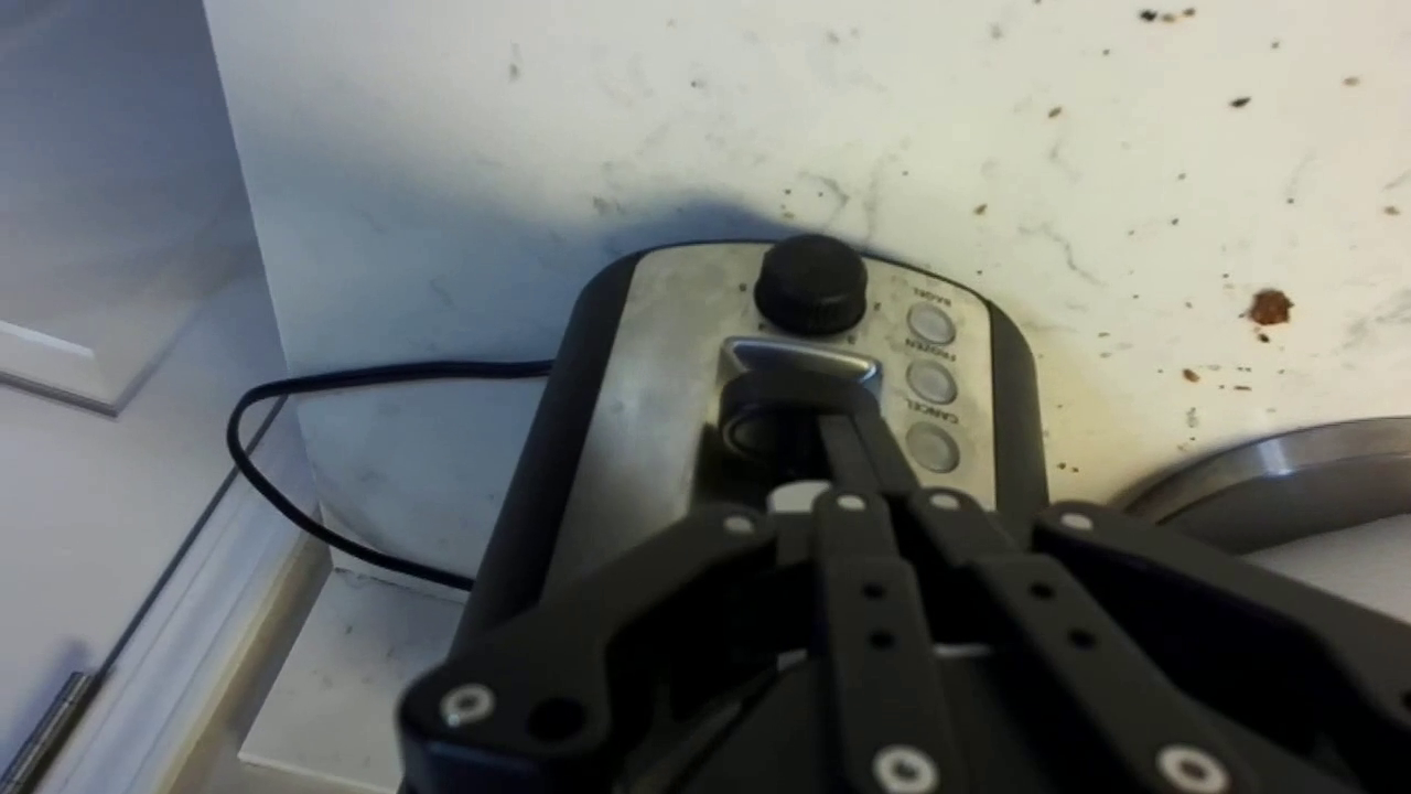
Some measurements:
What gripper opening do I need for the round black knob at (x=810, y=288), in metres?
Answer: 0.028 m
